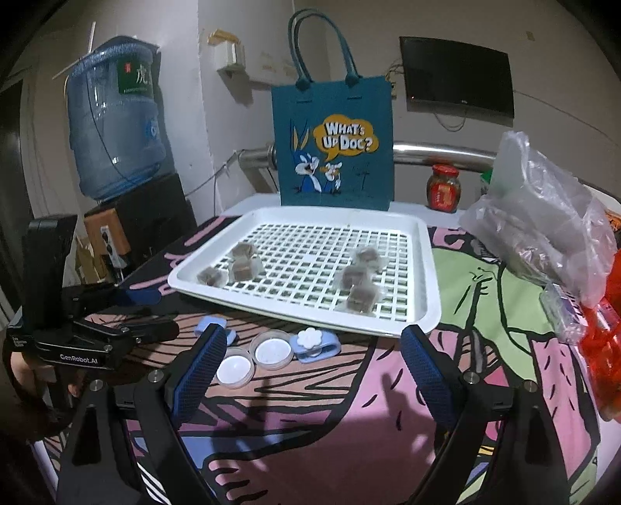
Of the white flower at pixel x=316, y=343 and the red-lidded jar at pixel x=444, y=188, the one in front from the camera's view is the white flower.
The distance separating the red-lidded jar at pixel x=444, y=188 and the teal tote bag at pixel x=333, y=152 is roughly 25.6 cm.
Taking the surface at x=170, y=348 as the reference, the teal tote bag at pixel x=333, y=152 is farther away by 26.2 cm.
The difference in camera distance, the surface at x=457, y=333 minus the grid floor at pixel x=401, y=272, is -8.0 cm.
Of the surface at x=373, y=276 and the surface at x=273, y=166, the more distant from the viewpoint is the surface at x=273, y=166.
